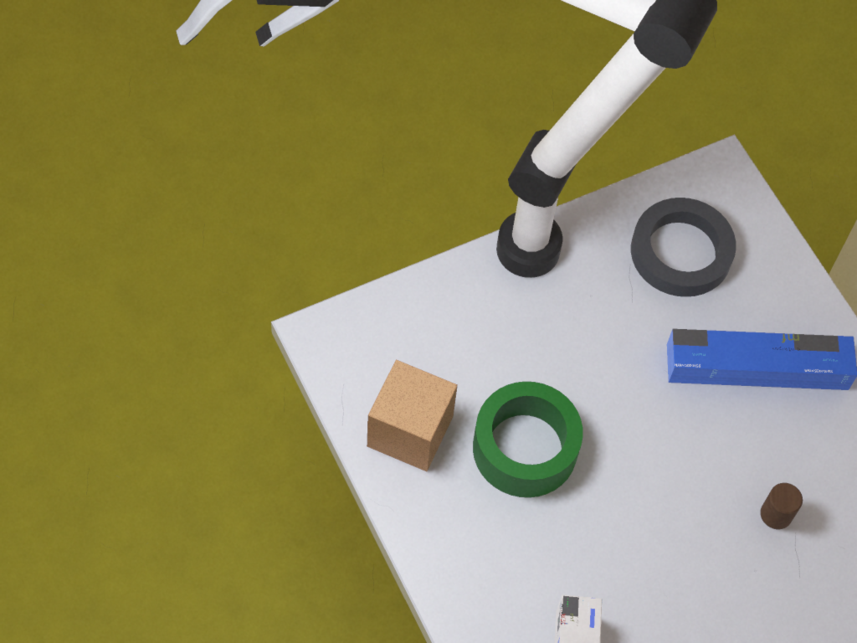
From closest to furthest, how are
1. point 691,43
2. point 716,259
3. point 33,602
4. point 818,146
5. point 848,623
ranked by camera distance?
point 691,43 < point 848,623 < point 716,259 < point 33,602 < point 818,146

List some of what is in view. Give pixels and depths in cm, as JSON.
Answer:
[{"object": "box", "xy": [761, 359], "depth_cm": 180.9}]

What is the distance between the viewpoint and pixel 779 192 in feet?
9.74

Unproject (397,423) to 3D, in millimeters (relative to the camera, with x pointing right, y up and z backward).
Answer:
(-30, -101, -1712)

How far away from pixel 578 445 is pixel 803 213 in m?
1.34

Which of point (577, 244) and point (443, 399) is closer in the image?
point (443, 399)

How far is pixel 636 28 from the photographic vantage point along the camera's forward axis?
146.4cm

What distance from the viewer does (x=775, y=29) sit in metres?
3.13

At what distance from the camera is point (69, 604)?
101.36 inches

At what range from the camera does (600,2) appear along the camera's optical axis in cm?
149.2

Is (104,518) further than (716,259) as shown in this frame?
Yes

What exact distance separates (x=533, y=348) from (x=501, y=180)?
3.746 ft

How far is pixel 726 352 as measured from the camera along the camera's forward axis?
5.943 feet

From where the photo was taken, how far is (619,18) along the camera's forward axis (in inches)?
58.54

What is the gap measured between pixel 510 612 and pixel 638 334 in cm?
34.5

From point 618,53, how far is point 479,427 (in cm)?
42.0

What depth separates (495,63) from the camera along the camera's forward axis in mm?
3069

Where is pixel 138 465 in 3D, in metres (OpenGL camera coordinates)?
(-0.450, -0.224, -2.682)
